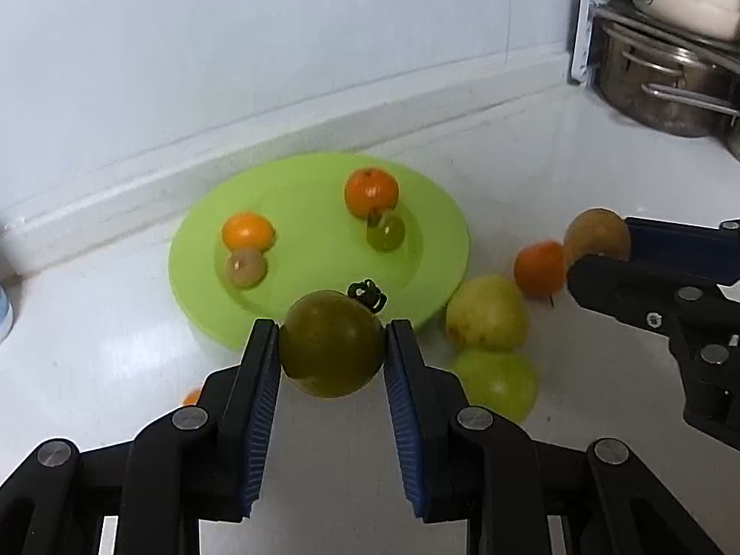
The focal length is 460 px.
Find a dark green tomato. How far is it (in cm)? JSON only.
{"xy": [330, 342], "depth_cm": 10.6}
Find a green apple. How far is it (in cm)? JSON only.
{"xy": [495, 382], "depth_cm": 20.0}
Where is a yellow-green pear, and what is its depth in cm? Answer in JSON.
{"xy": [488, 311], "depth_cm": 23.8}
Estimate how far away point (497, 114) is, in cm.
50.8
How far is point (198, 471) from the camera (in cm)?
6.7
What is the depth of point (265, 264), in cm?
31.4
